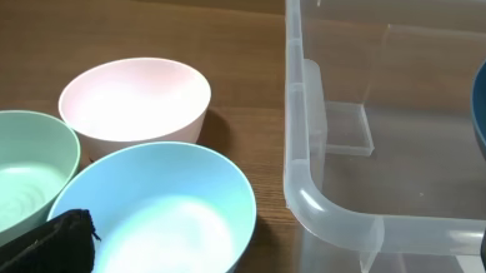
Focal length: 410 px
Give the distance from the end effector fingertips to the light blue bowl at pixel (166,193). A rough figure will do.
It's 0.23m.
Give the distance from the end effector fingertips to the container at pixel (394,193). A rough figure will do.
It's 0.26m.
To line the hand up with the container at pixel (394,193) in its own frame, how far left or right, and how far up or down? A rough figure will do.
It's 0.09m right and 0.15m down in the gripper's frame.
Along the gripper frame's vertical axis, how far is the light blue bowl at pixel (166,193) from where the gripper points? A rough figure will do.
It's 0.13m down in the gripper's frame.
